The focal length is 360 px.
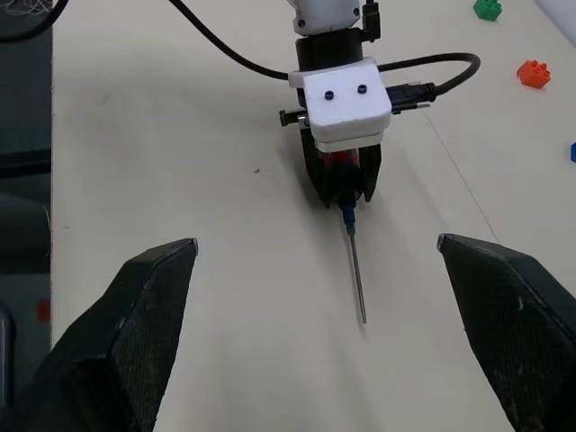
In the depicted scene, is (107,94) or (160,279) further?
(107,94)

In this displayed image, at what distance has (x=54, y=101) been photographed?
1.056 ft

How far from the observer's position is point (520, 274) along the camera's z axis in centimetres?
6.8

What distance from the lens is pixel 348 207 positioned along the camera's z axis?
295mm

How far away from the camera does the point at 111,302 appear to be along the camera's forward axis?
6.5 cm

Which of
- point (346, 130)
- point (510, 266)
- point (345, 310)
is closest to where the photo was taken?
point (510, 266)

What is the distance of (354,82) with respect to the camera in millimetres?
204

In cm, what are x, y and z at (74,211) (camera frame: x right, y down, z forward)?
(-16.3, -0.4, 28.2)

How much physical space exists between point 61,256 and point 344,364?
22.5cm

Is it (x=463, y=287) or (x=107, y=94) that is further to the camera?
(x=107, y=94)

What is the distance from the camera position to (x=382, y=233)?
315mm

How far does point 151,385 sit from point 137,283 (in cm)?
2.1

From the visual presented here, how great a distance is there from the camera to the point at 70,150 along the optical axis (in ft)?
0.997

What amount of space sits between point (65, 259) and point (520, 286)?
0.287m

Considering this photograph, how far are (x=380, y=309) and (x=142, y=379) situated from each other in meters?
0.243

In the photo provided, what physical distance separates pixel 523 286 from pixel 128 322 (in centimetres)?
7.3

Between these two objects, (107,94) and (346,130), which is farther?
(107,94)

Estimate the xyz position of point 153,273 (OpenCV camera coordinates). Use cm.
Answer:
(-2.6, 1.2, 7.3)

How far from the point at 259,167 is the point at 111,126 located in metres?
0.140

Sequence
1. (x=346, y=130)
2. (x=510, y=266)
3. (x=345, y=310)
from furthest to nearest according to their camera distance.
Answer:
(x=345, y=310)
(x=346, y=130)
(x=510, y=266)

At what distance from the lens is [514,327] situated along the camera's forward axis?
6.8 centimetres

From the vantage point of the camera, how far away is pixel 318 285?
0.929 feet

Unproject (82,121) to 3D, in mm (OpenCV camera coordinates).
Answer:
(-177, -87, 319)
